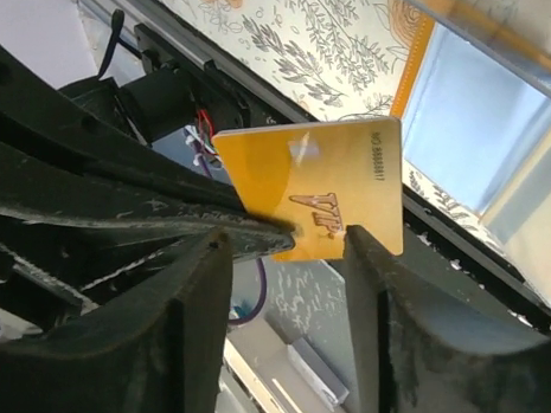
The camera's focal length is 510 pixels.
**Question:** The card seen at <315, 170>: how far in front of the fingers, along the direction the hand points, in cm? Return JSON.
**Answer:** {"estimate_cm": 2.1}

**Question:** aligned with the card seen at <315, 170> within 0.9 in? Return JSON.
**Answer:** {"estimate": true}

